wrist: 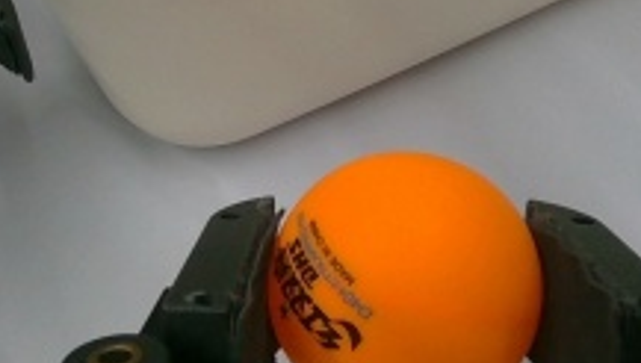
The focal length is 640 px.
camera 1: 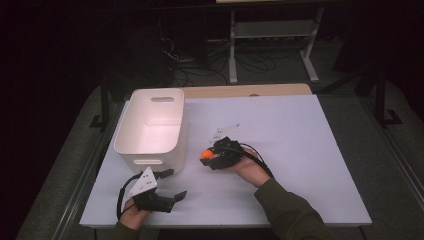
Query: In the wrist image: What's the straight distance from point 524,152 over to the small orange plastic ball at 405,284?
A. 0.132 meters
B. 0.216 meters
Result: A. 0.132 meters
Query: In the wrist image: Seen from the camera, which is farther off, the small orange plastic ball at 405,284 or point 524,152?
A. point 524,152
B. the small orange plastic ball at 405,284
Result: A. point 524,152
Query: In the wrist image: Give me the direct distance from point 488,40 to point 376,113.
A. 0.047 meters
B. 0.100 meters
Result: A. 0.047 meters
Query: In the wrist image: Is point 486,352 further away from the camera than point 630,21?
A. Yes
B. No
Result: B. No
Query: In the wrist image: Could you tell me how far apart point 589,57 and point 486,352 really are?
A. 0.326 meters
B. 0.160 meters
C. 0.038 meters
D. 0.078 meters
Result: B. 0.160 meters
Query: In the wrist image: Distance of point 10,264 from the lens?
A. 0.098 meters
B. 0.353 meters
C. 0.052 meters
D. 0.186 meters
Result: D. 0.186 meters
